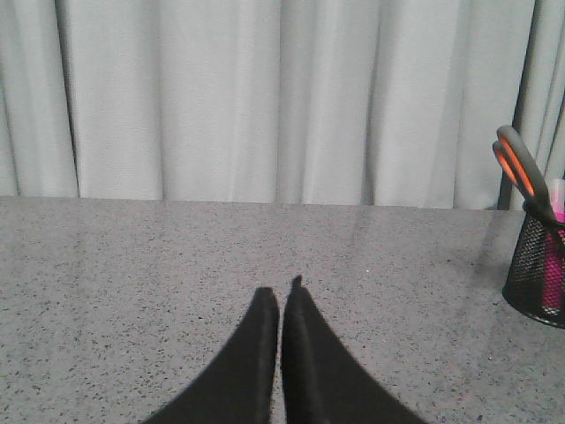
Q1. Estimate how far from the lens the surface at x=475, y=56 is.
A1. 63.9 cm

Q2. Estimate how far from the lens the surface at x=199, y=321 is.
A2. 34.9 cm

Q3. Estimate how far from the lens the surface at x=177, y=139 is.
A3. 59.8 cm

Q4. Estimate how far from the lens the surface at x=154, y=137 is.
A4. 57.2 cm

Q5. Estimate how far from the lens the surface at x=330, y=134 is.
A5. 60.6 cm

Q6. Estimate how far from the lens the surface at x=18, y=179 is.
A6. 56.3 cm

